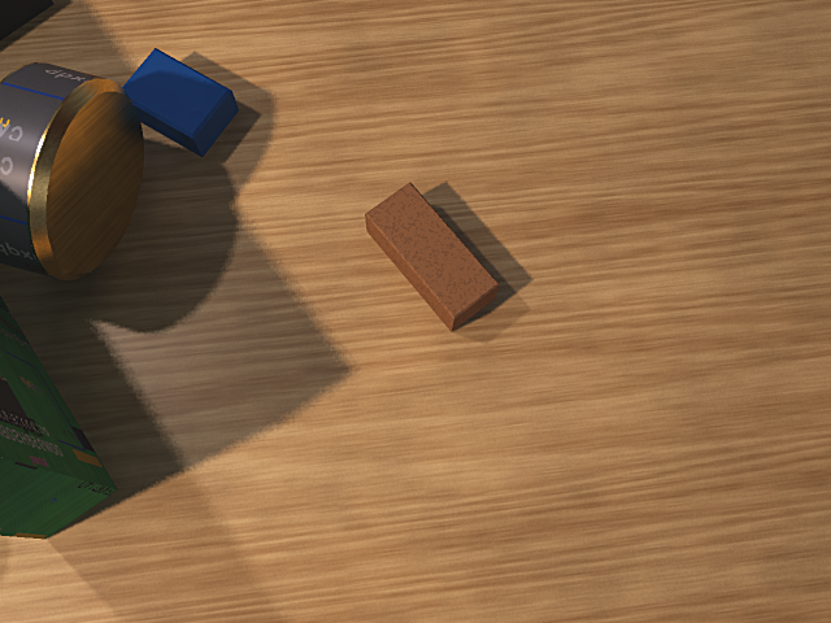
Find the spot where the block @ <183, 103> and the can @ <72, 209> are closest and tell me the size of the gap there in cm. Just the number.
1.1
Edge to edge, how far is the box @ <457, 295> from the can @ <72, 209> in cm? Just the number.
10.6
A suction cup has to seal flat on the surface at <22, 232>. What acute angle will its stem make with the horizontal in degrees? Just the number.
34
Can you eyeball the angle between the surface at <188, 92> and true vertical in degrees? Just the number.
90
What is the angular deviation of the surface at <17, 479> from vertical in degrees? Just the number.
0
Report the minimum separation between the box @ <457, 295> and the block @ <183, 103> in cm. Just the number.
8.7
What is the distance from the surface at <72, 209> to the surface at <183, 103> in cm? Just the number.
8.3
